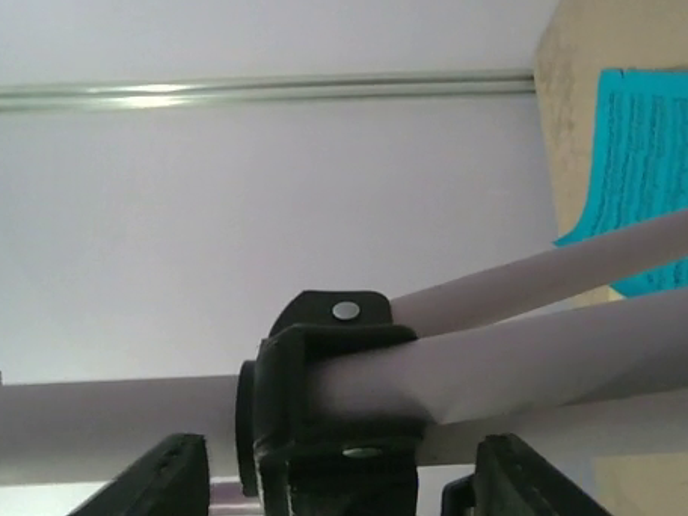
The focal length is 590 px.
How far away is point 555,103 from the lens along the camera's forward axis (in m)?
0.76

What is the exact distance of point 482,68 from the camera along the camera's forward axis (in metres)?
0.86

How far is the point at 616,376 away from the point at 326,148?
0.80 meters

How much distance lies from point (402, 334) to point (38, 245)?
83.8cm

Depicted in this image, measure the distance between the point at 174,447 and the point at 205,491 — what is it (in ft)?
0.06

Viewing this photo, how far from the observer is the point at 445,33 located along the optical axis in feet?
2.58

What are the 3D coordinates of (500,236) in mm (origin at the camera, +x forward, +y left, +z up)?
(816, -215, 30)

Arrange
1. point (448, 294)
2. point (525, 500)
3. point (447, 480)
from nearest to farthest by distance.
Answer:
1. point (525, 500)
2. point (448, 294)
3. point (447, 480)

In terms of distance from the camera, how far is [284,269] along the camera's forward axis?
0.80 metres

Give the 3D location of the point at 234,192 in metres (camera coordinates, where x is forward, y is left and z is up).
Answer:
(0.836, 0.154, 0.093)

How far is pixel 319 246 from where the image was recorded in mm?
813

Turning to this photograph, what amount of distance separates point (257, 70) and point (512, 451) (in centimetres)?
83.1

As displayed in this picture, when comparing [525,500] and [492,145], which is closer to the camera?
[525,500]

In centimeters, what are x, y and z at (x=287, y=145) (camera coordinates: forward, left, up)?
(85.8, 8.2, 16.3)

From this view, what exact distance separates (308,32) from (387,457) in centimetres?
75.7

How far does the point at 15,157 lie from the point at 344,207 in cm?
48.2

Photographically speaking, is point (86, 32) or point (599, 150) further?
point (86, 32)

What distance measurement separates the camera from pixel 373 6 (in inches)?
28.82

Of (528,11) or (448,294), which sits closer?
(448,294)

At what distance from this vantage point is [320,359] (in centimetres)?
9.0

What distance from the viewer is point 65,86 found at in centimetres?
85.6

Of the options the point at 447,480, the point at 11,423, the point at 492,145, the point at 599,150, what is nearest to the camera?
the point at 11,423

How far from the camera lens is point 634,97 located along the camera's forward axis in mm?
559
